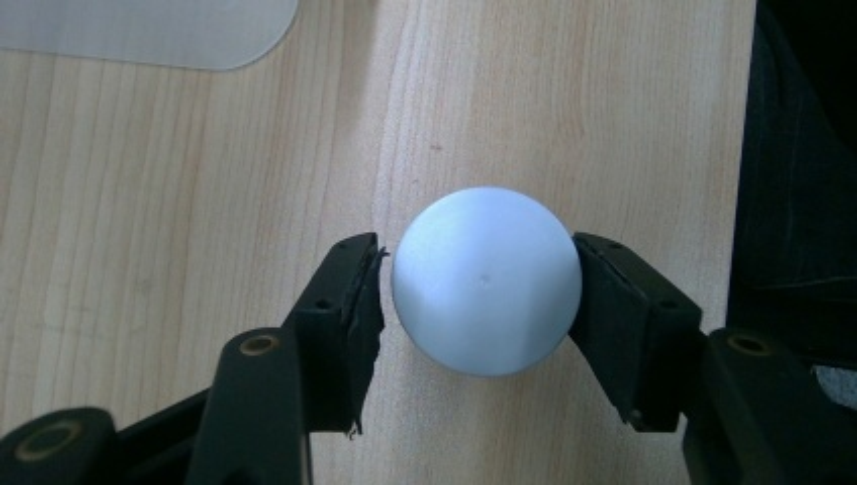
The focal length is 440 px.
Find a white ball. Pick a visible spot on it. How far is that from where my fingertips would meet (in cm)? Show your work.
Where the fingertips would meet: at (466, 271), depth ≈ 11.4 cm
White ball: at (486, 263), depth ≈ 8.8 cm
Forward = object depth − fingertip depth = 8.8 − 11.4 = -2.6 cm
Right of the fingertips ≈ 0.2 cm
Down from the fingertips ≈ -0.3 cm
Straight-line distance = √(forward² + right² + down²) = √((-2.6)² + 0.2² + (-0.3)²) = 2.6 cm
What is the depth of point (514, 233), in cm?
8.8
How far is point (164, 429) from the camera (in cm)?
6.2
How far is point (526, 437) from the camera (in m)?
0.142
